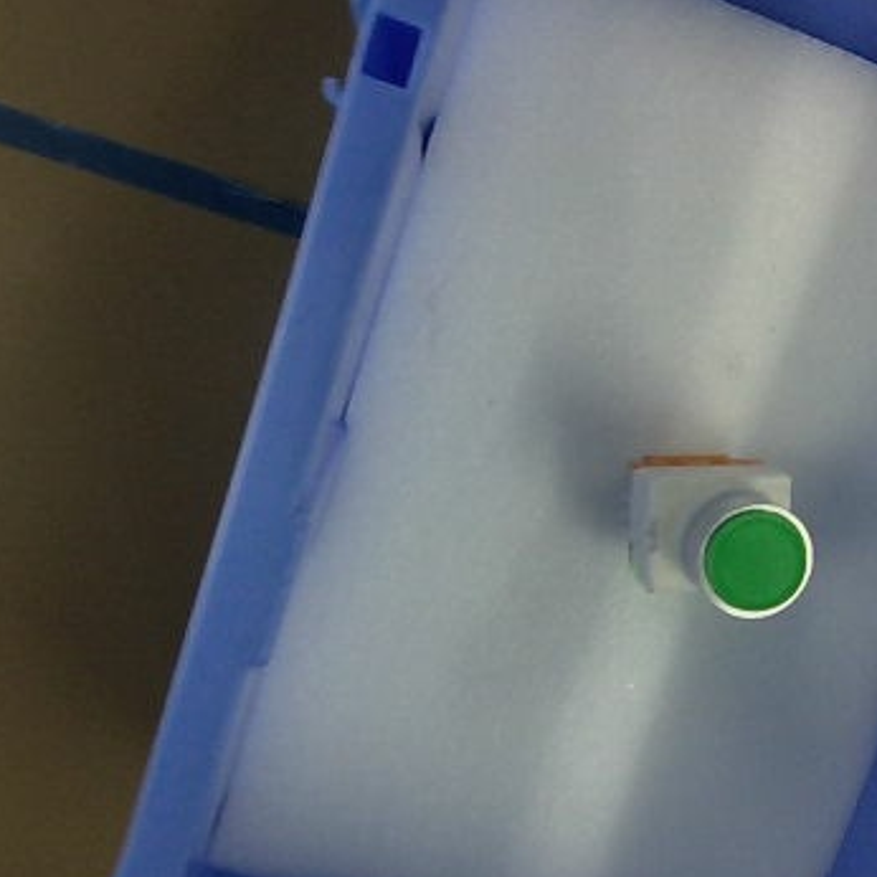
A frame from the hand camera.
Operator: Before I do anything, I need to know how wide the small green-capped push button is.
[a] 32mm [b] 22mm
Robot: a
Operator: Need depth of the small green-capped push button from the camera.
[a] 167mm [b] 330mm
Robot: b
